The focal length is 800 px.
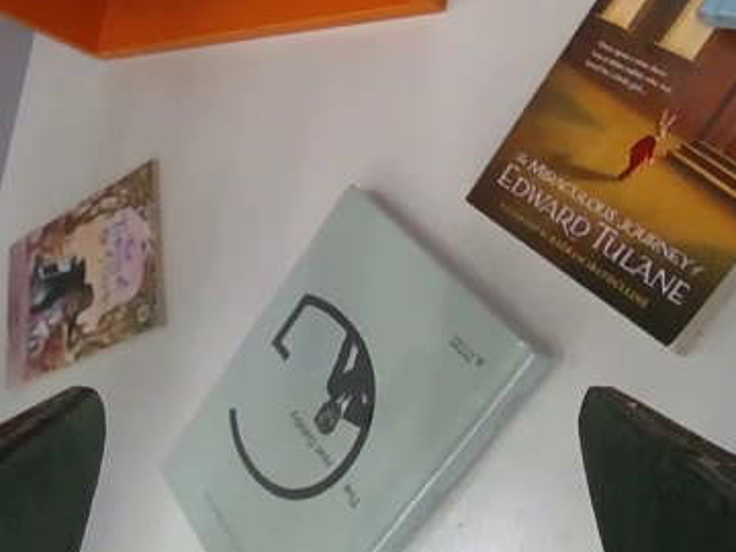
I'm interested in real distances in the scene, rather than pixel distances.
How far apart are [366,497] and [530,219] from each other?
15.6 centimetres

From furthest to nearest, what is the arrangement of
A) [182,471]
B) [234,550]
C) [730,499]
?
[182,471] → [234,550] → [730,499]

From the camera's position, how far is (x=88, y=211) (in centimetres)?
62.7

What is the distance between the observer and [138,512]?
0.525 metres

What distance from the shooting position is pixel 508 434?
0.373 meters

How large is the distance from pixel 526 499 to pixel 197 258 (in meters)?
0.282

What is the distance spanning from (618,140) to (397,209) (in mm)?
130

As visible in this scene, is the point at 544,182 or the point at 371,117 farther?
the point at 371,117

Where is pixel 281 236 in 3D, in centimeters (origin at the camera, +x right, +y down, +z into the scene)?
(-5.3, -2.4, 49.4)

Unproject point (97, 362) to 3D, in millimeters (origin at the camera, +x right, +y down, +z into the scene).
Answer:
(-199, 64, 585)

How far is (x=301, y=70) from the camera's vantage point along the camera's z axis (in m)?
0.514

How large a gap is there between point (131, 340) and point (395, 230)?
0.243m

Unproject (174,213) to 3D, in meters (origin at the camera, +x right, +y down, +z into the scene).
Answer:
(-0.136, -0.044, 0.565)

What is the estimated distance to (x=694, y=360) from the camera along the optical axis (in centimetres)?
32.8

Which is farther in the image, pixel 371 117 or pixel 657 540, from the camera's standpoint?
pixel 371 117

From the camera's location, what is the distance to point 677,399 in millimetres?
328

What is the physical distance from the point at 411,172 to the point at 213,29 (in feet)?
0.705

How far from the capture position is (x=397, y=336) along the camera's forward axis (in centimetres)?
40.0

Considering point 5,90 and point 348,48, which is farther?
point 5,90

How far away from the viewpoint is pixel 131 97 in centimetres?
62.9

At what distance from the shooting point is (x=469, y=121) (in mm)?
423

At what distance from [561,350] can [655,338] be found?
52mm

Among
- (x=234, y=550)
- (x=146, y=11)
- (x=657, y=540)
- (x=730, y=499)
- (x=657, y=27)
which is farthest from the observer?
(x=146, y=11)
